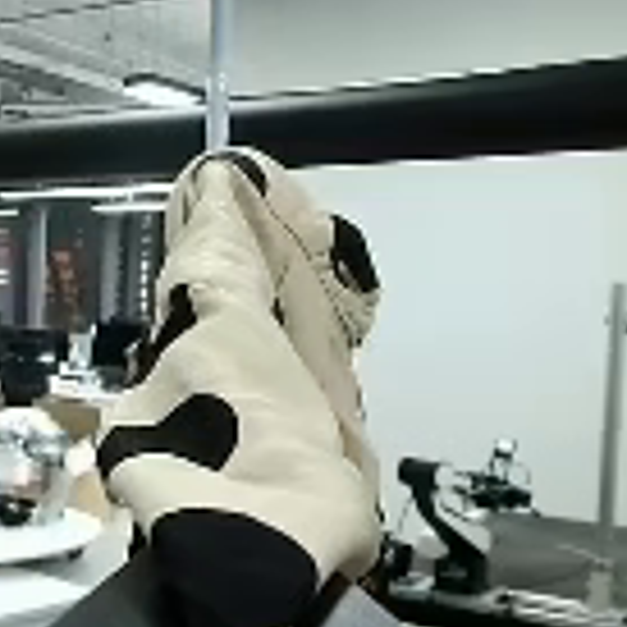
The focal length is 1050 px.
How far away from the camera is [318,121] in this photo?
458mm

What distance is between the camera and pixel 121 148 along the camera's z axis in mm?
506

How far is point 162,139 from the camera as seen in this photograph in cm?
49.1

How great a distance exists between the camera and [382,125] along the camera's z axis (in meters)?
0.446

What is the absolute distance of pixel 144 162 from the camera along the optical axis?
504mm

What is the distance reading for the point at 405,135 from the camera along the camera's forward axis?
0.444 metres
